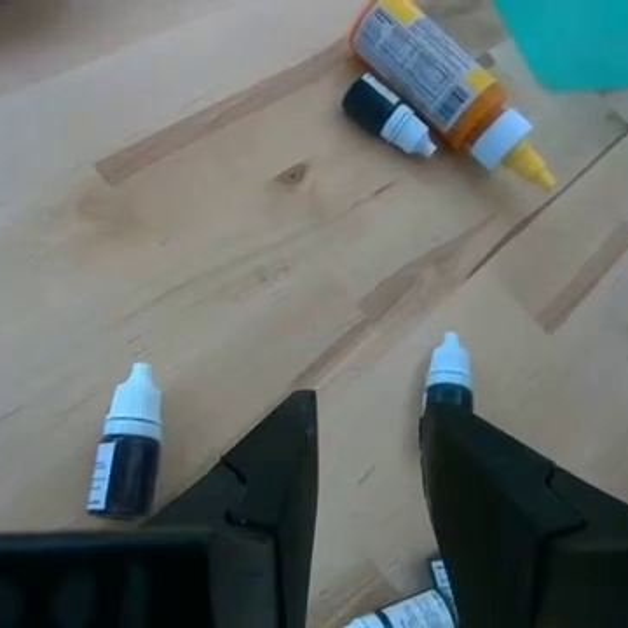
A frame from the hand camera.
1. Suppose the small dark vial at (447, 370) and a cup placed at the exact middle of the image trade positions. Which way does the small dark vial at (447, 370) travel, right or left?
left
2. If a horizontal line swept up the image from its bottom edge, which would it touch first, the small dark vial at (447, 370) or the orange-yellow bottle at (449, 79)?
the small dark vial
